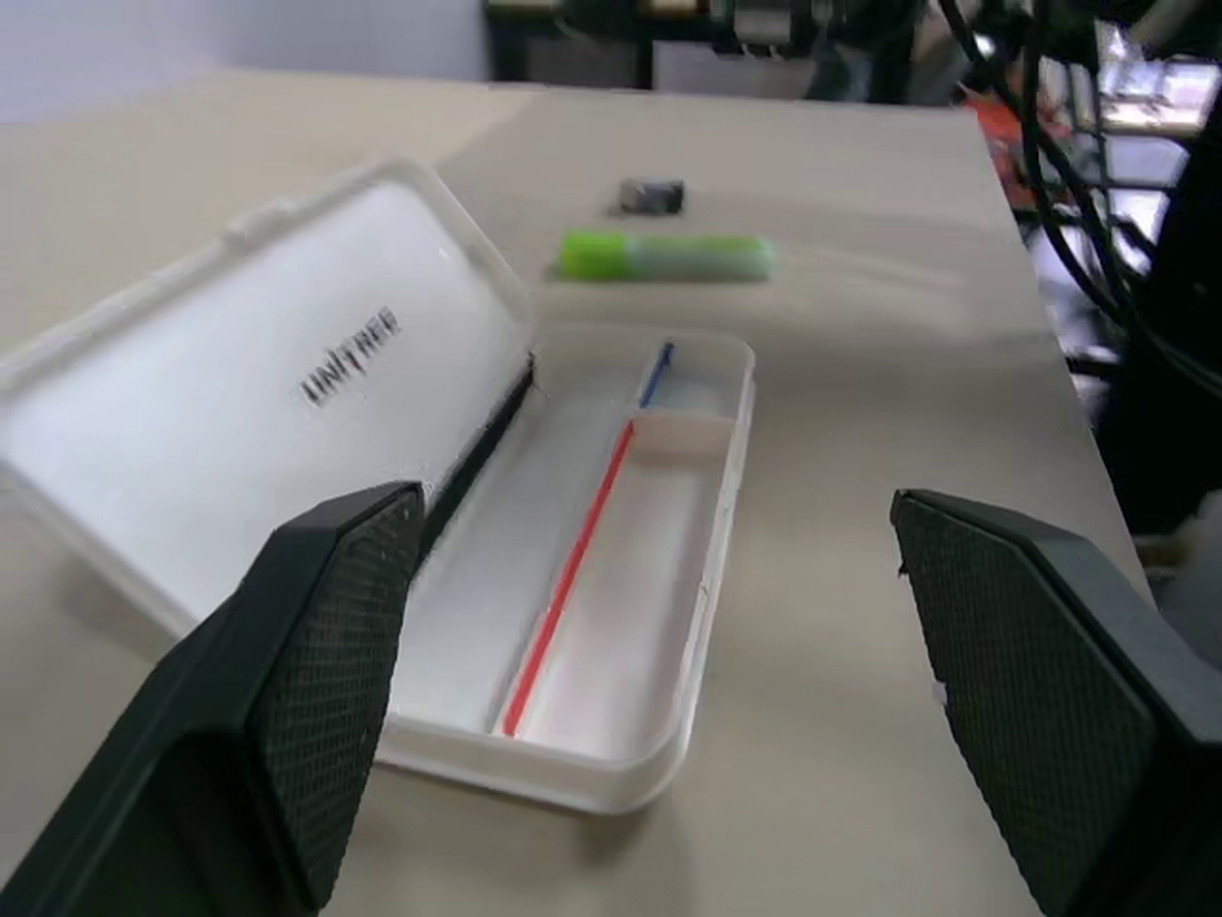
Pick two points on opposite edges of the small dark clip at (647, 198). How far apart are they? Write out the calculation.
True size ≈ 4.1 cm
Opposite edges: (619, 198), (682, 198)
Size in the image = 682 − 619 = 63 px
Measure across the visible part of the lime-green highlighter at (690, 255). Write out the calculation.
True size ≈ 11.0 cm
Opposite edges: (558, 255), (772, 255)
Size in the image = 772 − 558 = 214 px
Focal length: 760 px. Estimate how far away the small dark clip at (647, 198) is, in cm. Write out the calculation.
Depth = focal length × true size / size in the image = 760 × 4.1 / 63 = 49.5 cm
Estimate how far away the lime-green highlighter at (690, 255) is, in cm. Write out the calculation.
Depth = focal length × true size / size in the image = 760 × 11.0 / 214 = 39.1 cm
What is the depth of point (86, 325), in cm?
17.0
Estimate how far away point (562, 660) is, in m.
0.200
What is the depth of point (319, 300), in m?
0.226
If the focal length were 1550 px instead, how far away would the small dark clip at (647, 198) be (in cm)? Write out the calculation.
Depth = focal length × true size / size in the image = 1550 × 4.1 / 63 = 100.9 cm
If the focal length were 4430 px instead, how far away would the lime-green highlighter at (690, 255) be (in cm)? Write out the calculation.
Depth = focal length × true size / size in the image = 4430 × 11.0 / 214 = 227.7 cm
